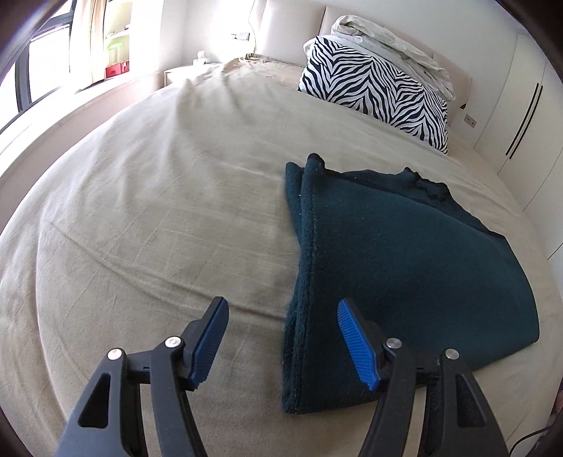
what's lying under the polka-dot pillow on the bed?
the patterned pillow has zebra stripes, not polka dots, and it's resting on the bed's sheet
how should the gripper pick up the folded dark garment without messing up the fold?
pinch all the layers together and lift slowly
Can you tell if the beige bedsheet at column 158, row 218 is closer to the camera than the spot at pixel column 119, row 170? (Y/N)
Y.
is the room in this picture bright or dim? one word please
bright
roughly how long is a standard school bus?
a full-size school bus is usually around 35 to 40 feet long.
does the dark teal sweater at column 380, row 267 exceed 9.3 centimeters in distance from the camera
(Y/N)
Y.
